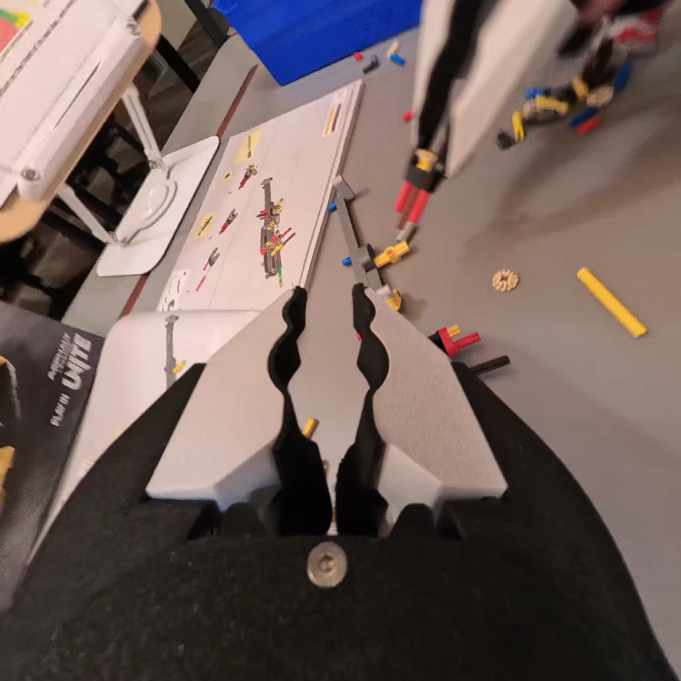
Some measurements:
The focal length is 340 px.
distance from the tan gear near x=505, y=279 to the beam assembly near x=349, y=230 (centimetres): 12
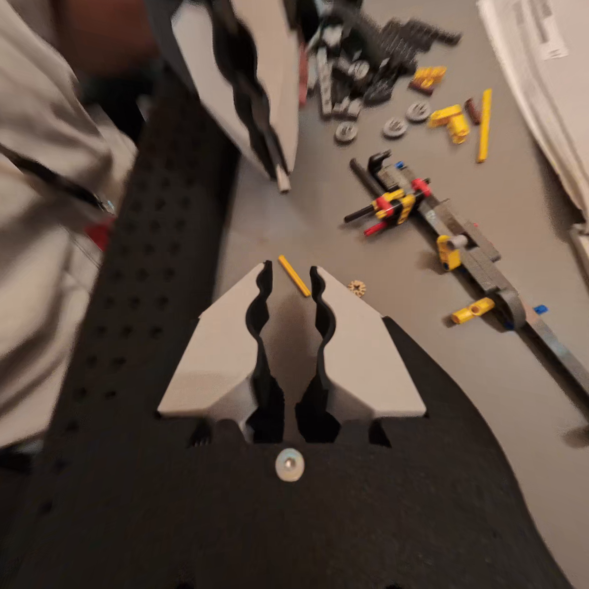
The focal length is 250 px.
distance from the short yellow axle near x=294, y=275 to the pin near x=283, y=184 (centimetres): 6
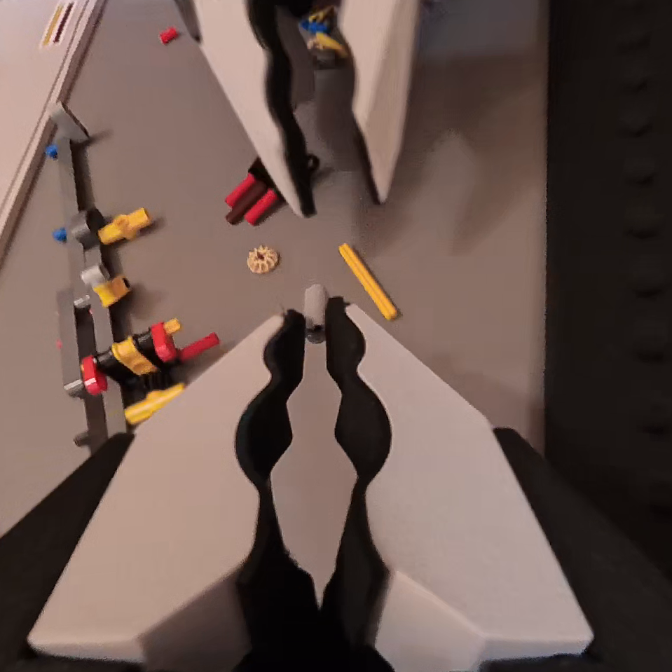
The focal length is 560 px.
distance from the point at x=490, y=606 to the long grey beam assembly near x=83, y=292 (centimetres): 22
